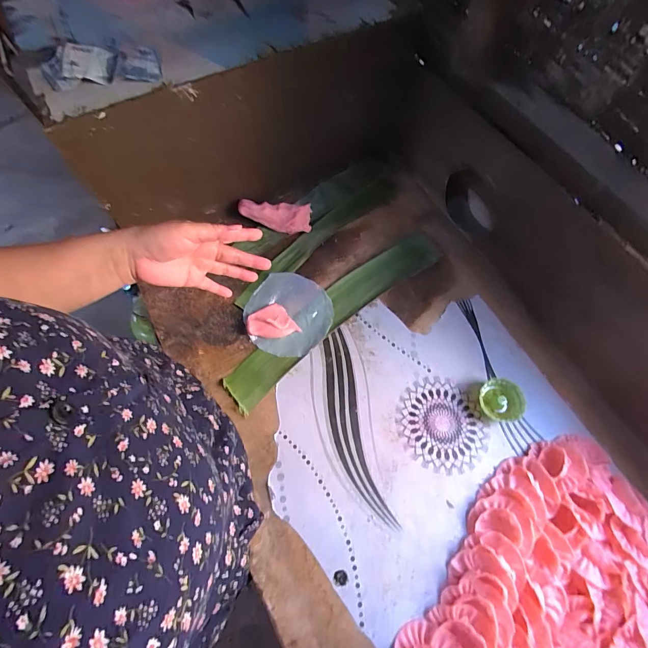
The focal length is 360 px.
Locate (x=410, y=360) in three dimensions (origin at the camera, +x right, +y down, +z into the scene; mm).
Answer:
(134, 56, 549)

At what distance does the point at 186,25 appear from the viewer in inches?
19.10

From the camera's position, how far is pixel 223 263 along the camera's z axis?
428mm

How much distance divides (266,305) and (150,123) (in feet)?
0.932

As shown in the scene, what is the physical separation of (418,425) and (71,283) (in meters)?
0.454

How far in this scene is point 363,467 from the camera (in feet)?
1.600

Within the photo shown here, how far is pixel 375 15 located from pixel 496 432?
0.612 m

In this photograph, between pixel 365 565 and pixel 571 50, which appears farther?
pixel 571 50

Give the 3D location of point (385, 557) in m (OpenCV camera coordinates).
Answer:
(0.077, 0.291, 0.444)

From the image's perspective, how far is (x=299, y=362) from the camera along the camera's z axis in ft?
1.777

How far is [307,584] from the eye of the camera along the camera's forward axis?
0.429m

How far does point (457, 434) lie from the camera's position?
0.507 m

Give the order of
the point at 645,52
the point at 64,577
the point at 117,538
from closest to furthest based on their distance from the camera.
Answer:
the point at 64,577 → the point at 117,538 → the point at 645,52

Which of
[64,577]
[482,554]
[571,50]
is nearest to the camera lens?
[64,577]

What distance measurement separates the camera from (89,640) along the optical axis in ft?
0.502

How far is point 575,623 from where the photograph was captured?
399 millimetres

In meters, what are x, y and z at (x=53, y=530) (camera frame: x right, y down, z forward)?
(-0.129, 0.099, 0.170)

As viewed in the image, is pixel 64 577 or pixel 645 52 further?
pixel 645 52

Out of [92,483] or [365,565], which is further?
[365,565]

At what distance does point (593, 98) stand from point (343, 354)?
53.7 centimetres

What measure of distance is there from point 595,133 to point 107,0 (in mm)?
756

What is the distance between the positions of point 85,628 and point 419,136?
0.731m

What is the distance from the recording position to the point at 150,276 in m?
0.370
